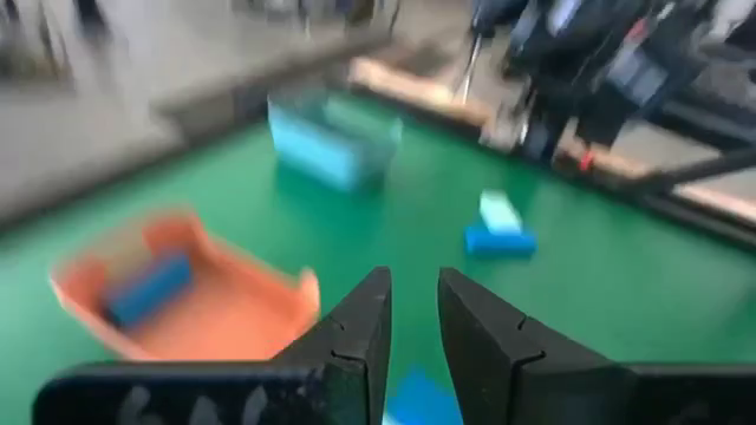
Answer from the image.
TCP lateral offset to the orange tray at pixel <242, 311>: left: 12.0 centimeters
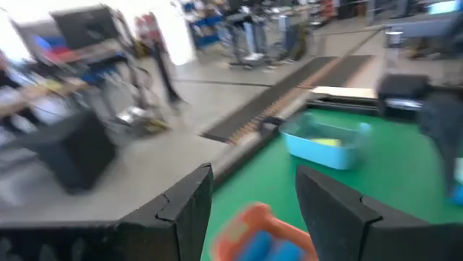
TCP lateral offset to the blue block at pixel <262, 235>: right: 2.9 centimeters
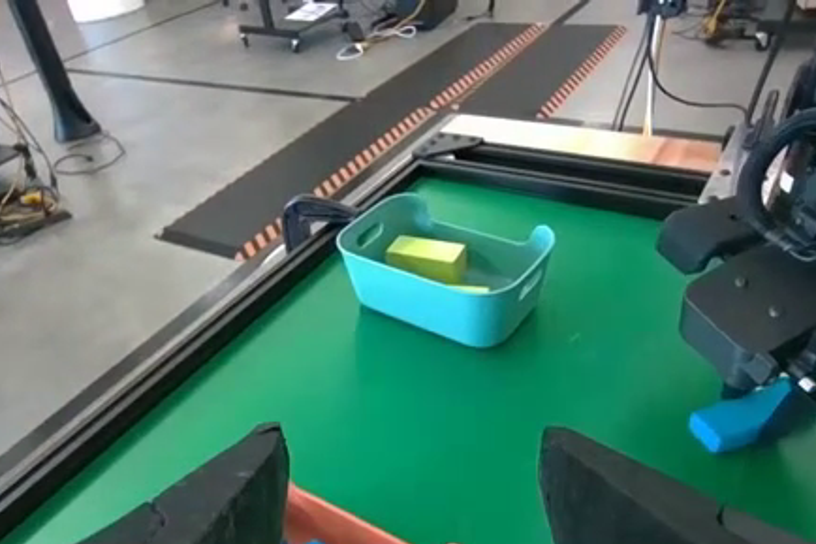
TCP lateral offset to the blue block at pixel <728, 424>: right: 20.1 centimeters
